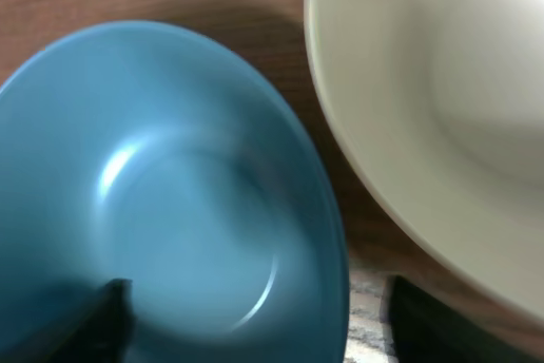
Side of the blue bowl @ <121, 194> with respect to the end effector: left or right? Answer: I'd say left.
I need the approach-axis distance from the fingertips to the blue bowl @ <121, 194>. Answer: Looks like 98 mm.
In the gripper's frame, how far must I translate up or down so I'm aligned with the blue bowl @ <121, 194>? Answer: Move the gripper 24 mm down.
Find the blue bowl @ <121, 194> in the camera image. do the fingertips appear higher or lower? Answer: In the camera image, the fingertips appear lower than the blue bowl @ <121, 194>.
